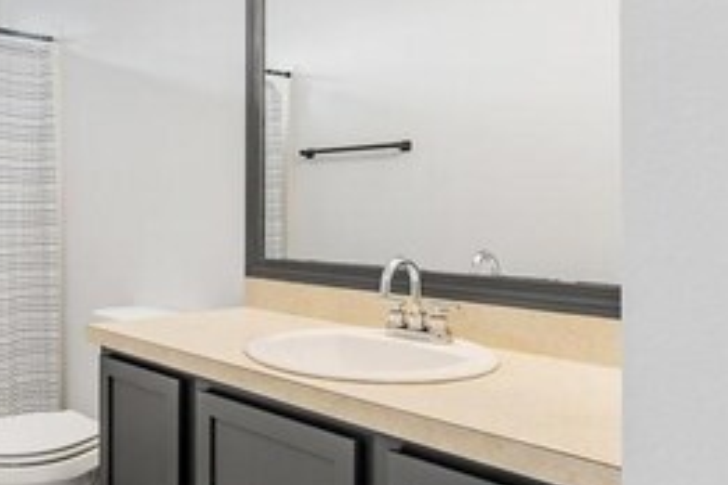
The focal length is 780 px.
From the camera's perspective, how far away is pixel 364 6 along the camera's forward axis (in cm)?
209

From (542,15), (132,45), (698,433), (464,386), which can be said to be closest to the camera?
(698,433)

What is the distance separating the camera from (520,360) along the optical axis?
1698 millimetres

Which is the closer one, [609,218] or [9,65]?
[609,218]

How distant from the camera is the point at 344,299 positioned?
82.5 inches

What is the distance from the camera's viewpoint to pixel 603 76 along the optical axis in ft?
5.55

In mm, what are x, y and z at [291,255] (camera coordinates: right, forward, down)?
(-217, 2223, 33)

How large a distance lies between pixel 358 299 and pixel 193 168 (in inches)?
31.1

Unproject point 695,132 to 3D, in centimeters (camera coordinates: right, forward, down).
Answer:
(23, 62, -8)

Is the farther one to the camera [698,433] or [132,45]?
[132,45]

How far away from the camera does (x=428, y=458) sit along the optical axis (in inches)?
50.4

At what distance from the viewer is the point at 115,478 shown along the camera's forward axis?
1895 mm

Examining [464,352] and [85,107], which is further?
[85,107]

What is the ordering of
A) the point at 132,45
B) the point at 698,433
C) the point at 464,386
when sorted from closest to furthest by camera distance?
the point at 698,433
the point at 464,386
the point at 132,45

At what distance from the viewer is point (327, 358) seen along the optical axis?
1.88 metres

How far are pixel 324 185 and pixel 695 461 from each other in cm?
159

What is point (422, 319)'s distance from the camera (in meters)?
1.86

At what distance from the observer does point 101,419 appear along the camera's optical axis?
1.93m

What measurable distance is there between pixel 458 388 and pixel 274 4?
4.31 feet

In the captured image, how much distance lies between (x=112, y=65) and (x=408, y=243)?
4.99 feet

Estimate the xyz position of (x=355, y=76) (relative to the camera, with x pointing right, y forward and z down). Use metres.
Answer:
(-0.04, 2.11, -0.44)

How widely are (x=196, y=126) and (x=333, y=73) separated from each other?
579 mm

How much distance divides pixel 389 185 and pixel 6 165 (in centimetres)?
179
